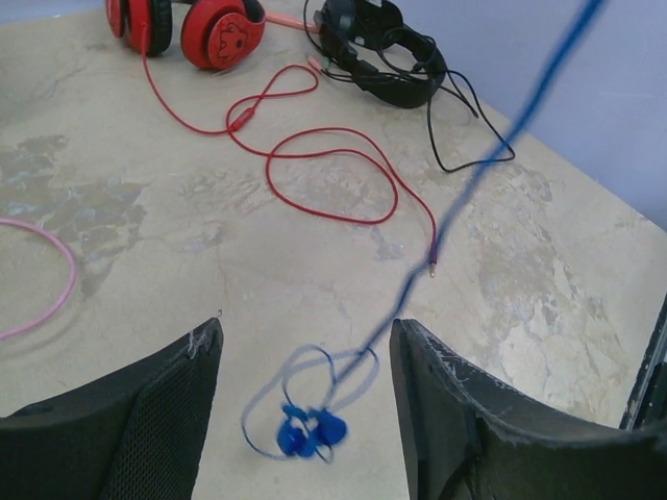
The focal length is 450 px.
Can you measure the red headphones @ (203,27) to the surface at (39,96)? Round it.
about 17 cm

Can you measure the surface at (104,388) to the surface at (445,411)? Round it.
about 7 cm

Can you measure the surface at (617,360) to the surface at (63,138)? Round it.
about 55 cm

Can you measure the surface at (83,436) to the surface at (475,24)? Round it.
about 73 cm

How much distance separates the camera from the surface at (617,360)? Round it.
about 42 cm

Where along the depth axis is the red headphones @ (203,27), counting from the camera? Round it.
about 46 cm

Say the depth of the surface at (83,436). Round it.
about 7 cm

How much farther away does the surface at (475,24) sit than the surface at (104,388)? Round it.
about 57 cm

